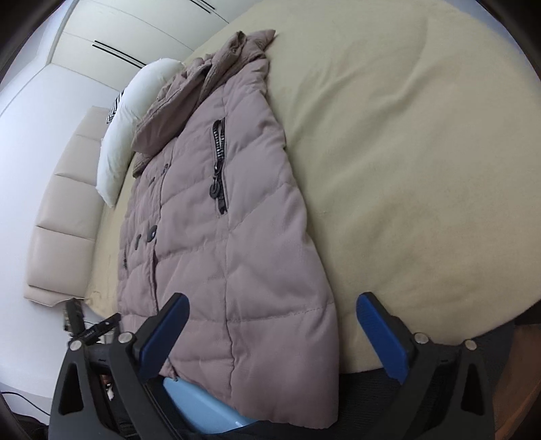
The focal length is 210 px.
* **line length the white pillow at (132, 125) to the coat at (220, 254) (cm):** 101.3
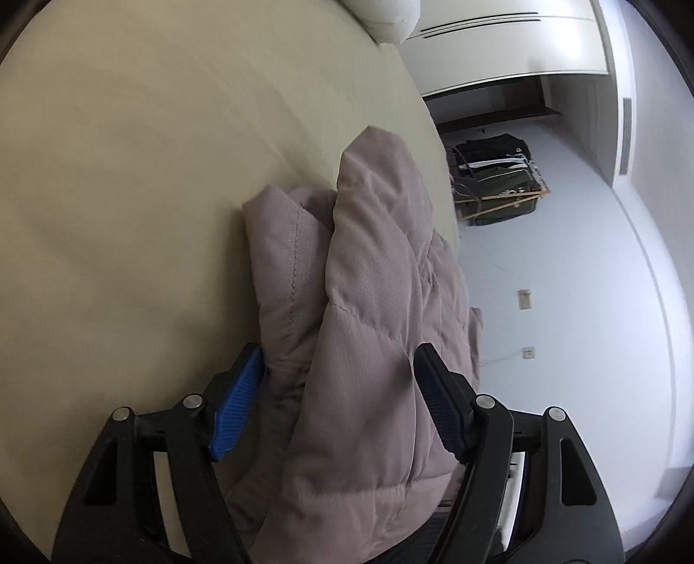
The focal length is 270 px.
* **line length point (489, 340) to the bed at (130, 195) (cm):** 221.6
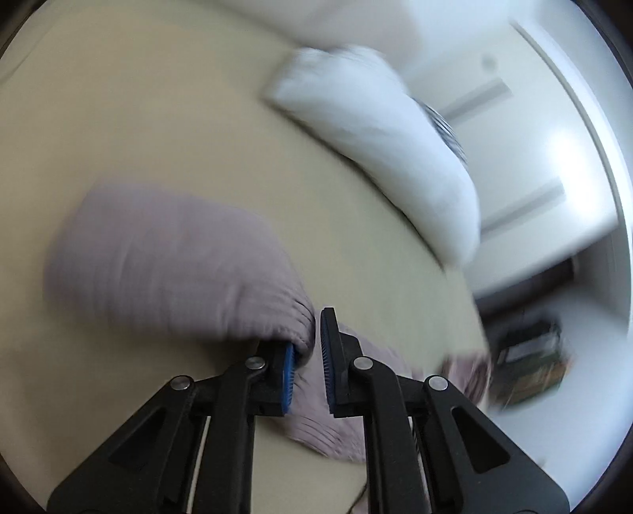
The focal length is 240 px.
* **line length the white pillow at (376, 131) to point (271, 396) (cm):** 45.5
